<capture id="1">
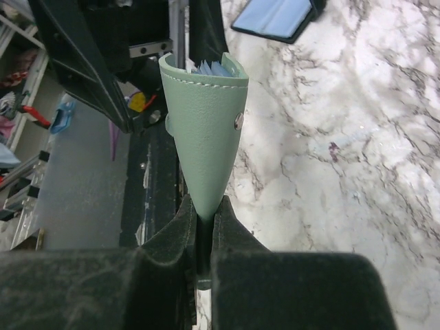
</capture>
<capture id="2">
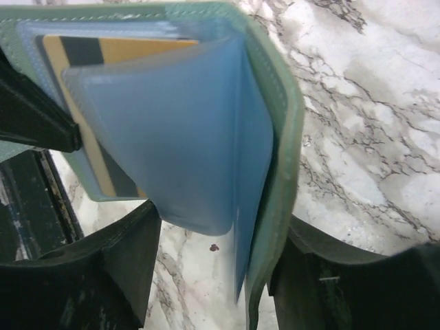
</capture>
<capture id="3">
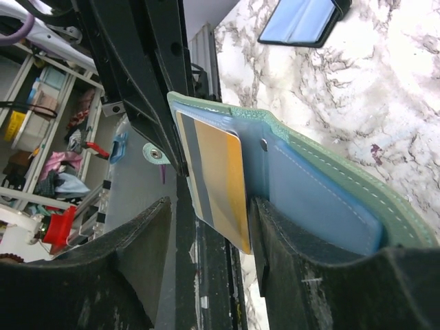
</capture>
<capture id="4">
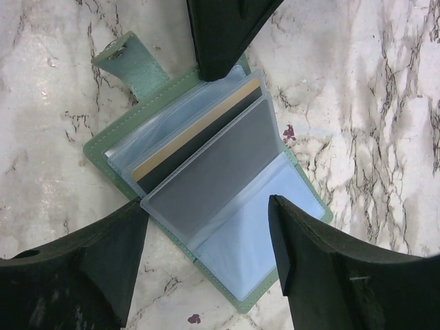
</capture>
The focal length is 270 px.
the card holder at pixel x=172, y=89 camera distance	145 millimeters
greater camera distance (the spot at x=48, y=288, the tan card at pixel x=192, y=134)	the tan card at pixel x=192, y=134
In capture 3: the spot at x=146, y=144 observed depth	219 millimeters
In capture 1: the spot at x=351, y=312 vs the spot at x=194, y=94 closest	the spot at x=351, y=312
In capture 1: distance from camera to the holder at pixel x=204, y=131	97 millimeters
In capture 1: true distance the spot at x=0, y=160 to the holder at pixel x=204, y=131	2119 millimeters
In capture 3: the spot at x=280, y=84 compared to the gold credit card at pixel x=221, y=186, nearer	the gold credit card at pixel x=221, y=186
